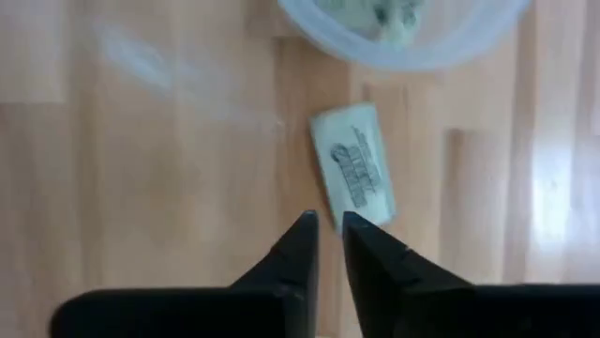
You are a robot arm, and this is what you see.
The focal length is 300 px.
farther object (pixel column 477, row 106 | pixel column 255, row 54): Pixel column 477, row 106
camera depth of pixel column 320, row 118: 0.148 metres
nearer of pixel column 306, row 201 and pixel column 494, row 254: Pixel column 306, row 201
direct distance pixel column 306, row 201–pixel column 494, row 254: 0.120 metres
